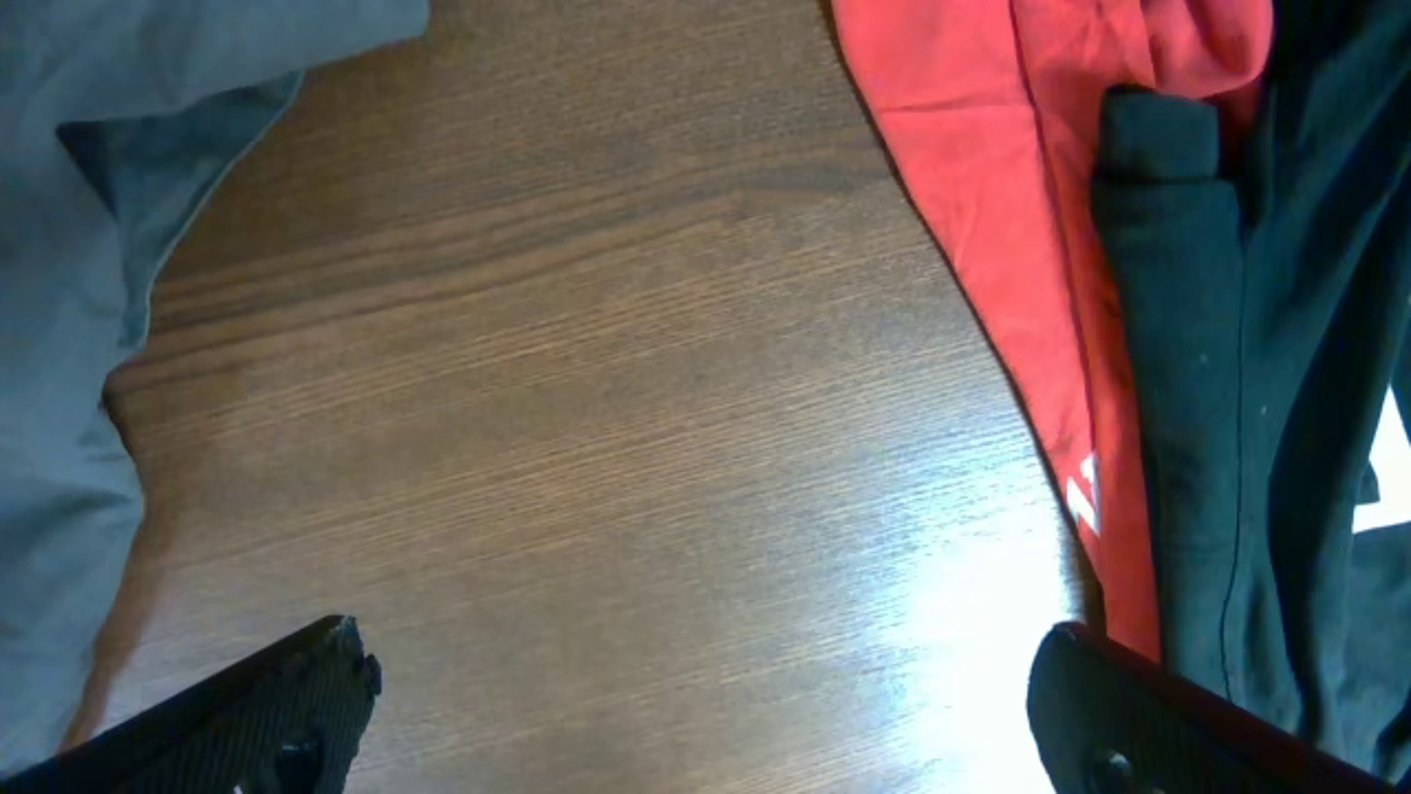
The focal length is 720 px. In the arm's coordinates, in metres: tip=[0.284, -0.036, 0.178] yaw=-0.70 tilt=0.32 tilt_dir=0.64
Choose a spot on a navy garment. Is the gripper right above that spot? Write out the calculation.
Navy garment: at (148, 84)
Spot straight below the gripper: (664, 430)
Error right in the image ≈ -0.175 m
Error up in the image ≈ 0.122 m
Image right, in the arm's axes = (cos(yaw), sin(yaw)) = (cos(-0.70), sin(-0.70)) = (0.765, -0.644)
Image up, in the arm's axes = (-sin(yaw), cos(yaw)) = (0.644, 0.765)
Move = error right * image right + error up * image up = -0.175 * (0.765, -0.644) + 0.122 * (0.644, 0.765) = (-0.055, 0.206) m
Goal = tip + move = (0.284, -0.036) + (-0.055, 0.206) = (0.229, 0.170) m
Distance to move = sqrt((-0.055)^2 + 0.206^2) = 0.213 m
Lined up (within 0.02 m)? 0.213 >= 0.02, so no
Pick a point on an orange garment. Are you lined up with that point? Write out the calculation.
Orange garment: at (982, 73)
Spot straight below the gripper: (664, 430)
Error right in the image ≈ 0.114 m
Error up in the image ≈ 0.132 m
Image right, in the arm's axes = (cos(yaw), sin(yaw)) = (cos(-0.70), sin(-0.70)) = (0.765, -0.644)
Image up, in the arm's axes = (-sin(yaw), cos(yaw)) = (0.644, 0.765)
Move = error right * image right + error up * image up = 0.114 * (0.765, -0.644) + 0.132 * (0.644, 0.765) = (0.172, 0.028) m
Goal = tip + move = (0.284, -0.036) + (0.172, 0.028) = (0.456, -0.008) m
Distance to move = sqrt(0.172^2 + 0.028^2) = 0.174 m
Lined up (within 0.02 m)? 0.174 >= 0.02, so no
